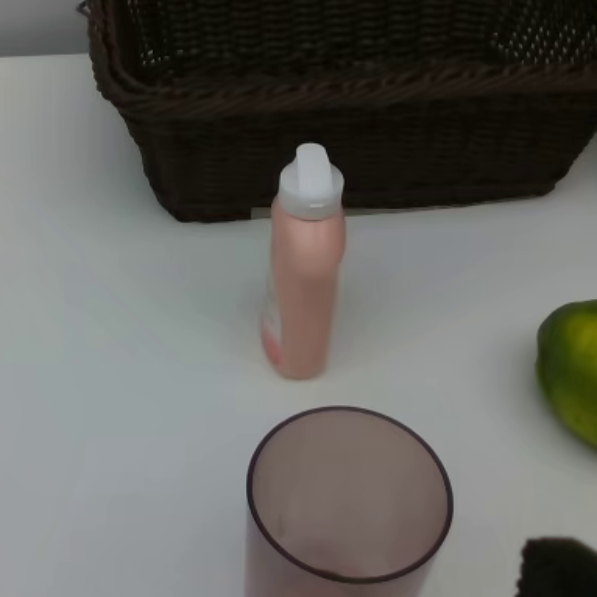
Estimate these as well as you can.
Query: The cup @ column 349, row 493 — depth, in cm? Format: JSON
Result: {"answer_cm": 37.0}
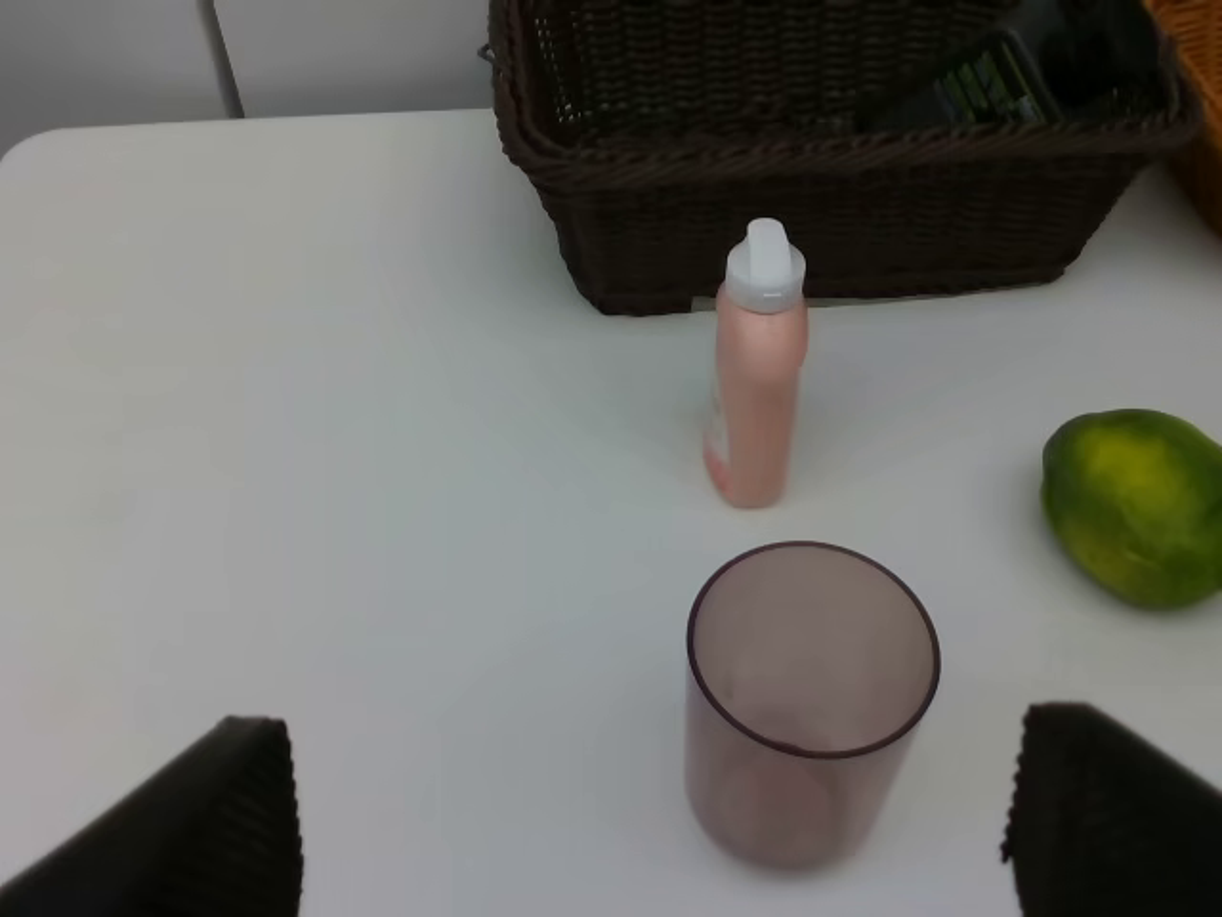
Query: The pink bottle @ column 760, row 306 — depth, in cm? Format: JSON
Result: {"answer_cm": 40.7}
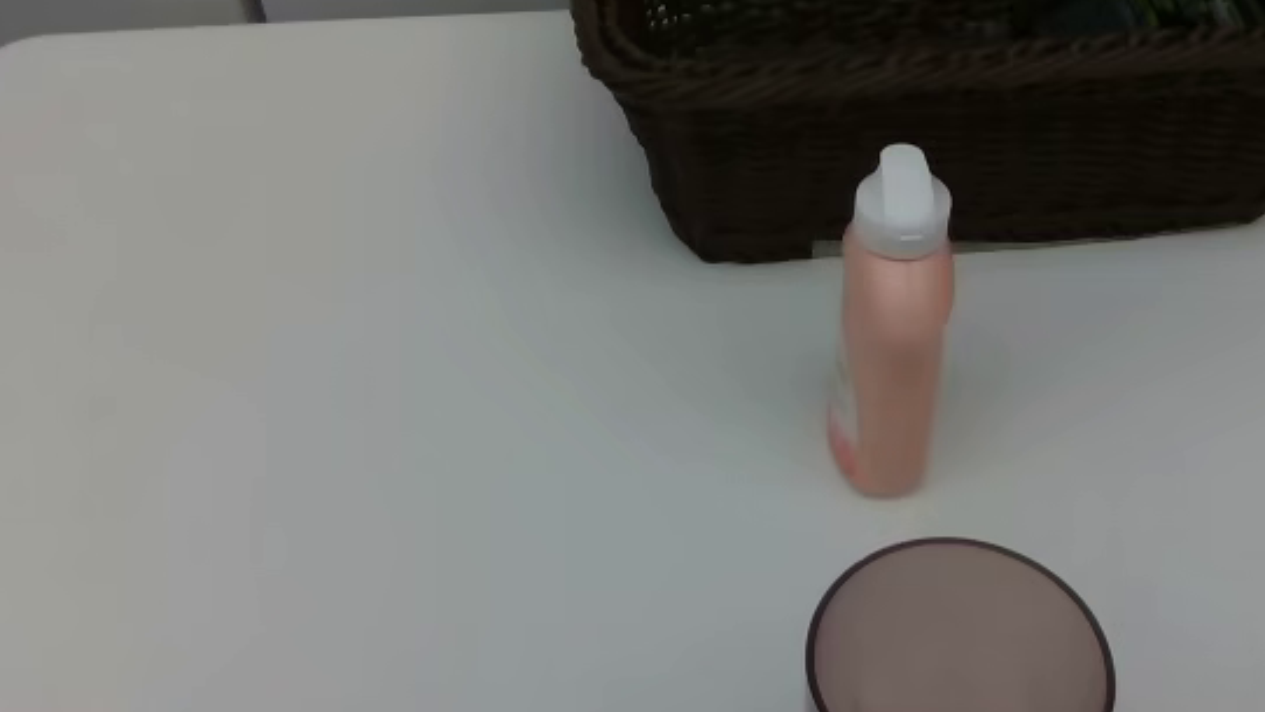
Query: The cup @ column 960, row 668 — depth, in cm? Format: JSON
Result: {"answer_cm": 37.0}
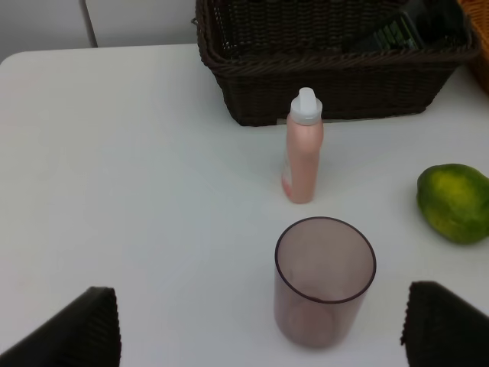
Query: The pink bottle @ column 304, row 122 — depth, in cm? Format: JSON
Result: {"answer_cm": 40.7}
